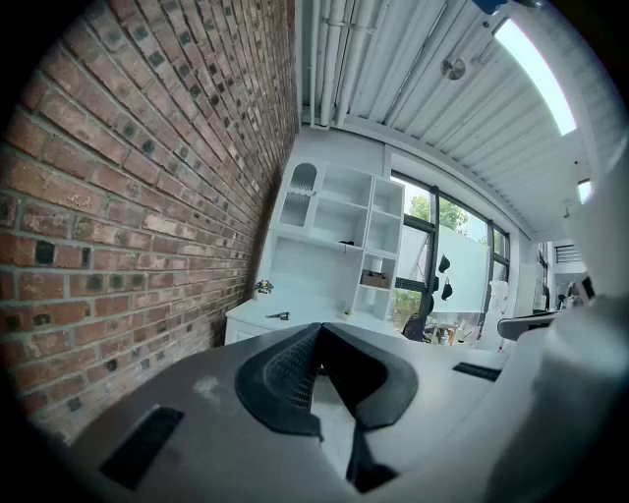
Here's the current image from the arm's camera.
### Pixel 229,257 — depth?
~30.6in.

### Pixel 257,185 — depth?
~35.6in.

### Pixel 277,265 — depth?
~51.2in.

